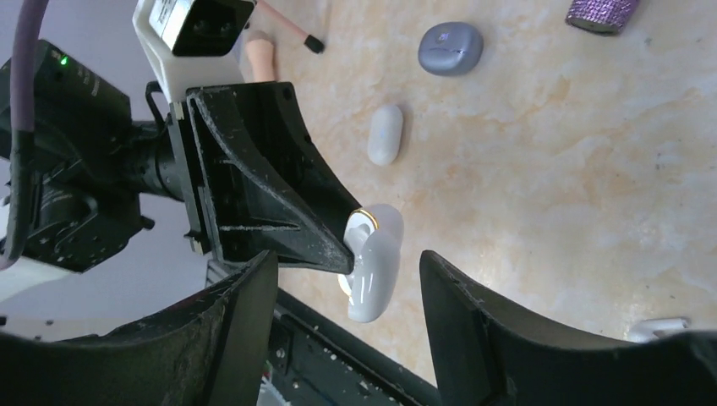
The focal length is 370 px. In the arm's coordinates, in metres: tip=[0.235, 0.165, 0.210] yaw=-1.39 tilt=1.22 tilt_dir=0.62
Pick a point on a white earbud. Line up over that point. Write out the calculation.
White earbud: pixel (374, 226)
Going straight down, the gripper lands at: (550, 257)
Error right in the picture ≈ -0.016 m
Error up in the picture ≈ 0.014 m
Picture right, in the arm's axes = (cos(yaw), sin(yaw)) = (cos(-1.39), sin(-1.39)) = (0.180, -0.984)
Picture up, in the arm's axes = (-sin(yaw), cos(yaw)) = (0.984, 0.180)
Move = error right × picture right + error up × picture up = -0.016 × (0.180, -0.984) + 0.014 × (0.984, 0.180) = (0.011, 0.018) m
New position = tip + move = (0.235, 0.165) + (0.011, 0.018) = (0.246, 0.183) m
Length of the move = √(0.011² + 0.018²) = 0.021 m
Lined up before moving (within 0.02 m)? 0.021 ≥ 0.02, so no
